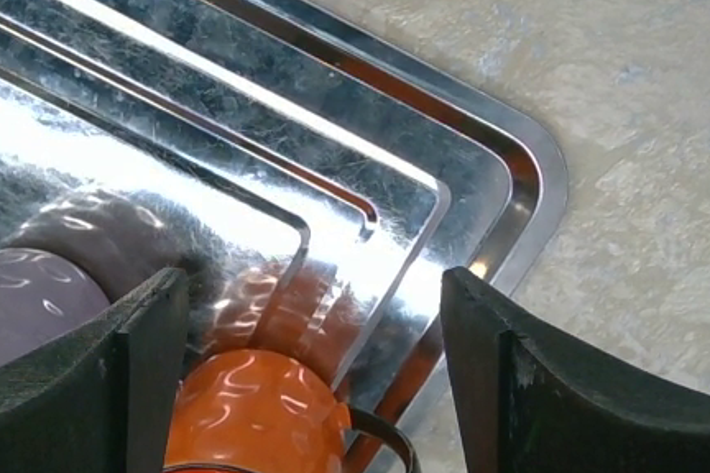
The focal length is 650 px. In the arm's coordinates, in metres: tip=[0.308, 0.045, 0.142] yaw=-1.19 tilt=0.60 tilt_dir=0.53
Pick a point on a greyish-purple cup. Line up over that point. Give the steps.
Greyish-purple cup: pixel (13, 301)
Where the gripper would land: (348, 156)
Offset right in the picture ≈ -0.129 m
Offset up in the picture ≈ -0.051 m
Picture right, in the arm's axes = (cos(yaw), sin(yaw)) = (cos(-1.19), sin(-1.19)) = (0.372, -0.928)
Picture up, in the arm's axes = (-sin(yaw), cos(yaw)) = (0.928, 0.372)
Move = offset right × picture right + offset up × picture up = -0.129 × (0.372, -0.928) + (-0.051) × (0.928, 0.372) = (-0.095, 0.101) m
Goal = tip + move = (0.308, 0.045) + (-0.095, 0.101) = (0.213, 0.146) m
Distance to move = √((-0.095)² + 0.101²) = 0.139 m
Already lined up (within 0.02 m)? 0.139 ≥ 0.02, so no
